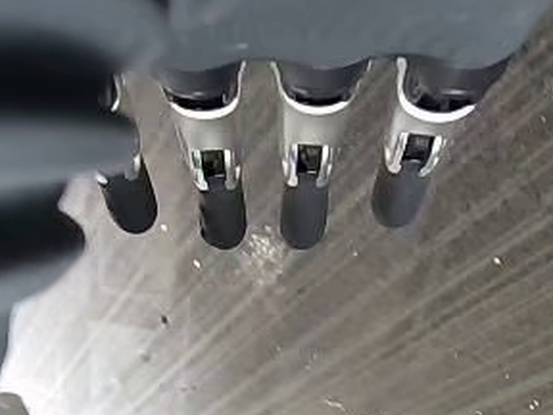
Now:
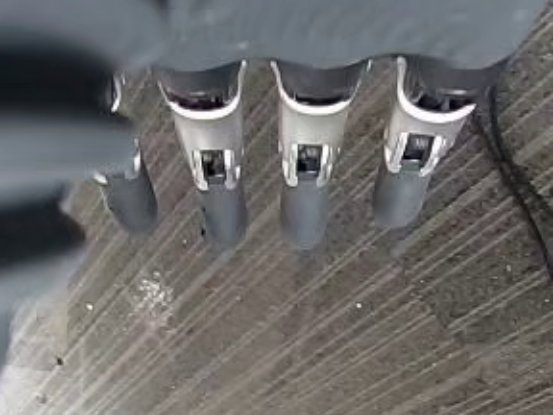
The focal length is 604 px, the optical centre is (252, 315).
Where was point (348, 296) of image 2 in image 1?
[484, 250]
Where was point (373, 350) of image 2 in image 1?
[510, 312]
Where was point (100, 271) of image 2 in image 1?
hidden
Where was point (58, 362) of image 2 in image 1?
[163, 320]
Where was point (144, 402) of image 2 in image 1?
[248, 364]
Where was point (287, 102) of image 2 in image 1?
on the gripper
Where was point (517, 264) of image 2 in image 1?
out of view
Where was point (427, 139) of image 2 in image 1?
on the gripper
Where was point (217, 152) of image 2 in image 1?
on the gripper
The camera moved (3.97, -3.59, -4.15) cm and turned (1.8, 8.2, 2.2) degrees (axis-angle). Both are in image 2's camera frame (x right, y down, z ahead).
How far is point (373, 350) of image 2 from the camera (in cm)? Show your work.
In image 1: (510, 312)
Lens distortion: small
Without the rotation = (510, 312) rotated by (-1.8, -8.2, -2.2) degrees = (413, 323)
Parallax in x = 413 − 373 = 40 px
Pixels from centre = 413 − 252 = 161 px
Depth = (focal length × move right − pixels from centre × move ahead) ÷ parallax = (604 × 3.97 − 161 × (-4.15)) ÷ 40 = (2397.88 − (-668.15)) ÷ 40 = 3066.03 ÷ 40 = 76.7 cm
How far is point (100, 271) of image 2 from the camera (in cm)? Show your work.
In image 1: hidden, so can't triangulate
Depth ≈ 105.9 cm
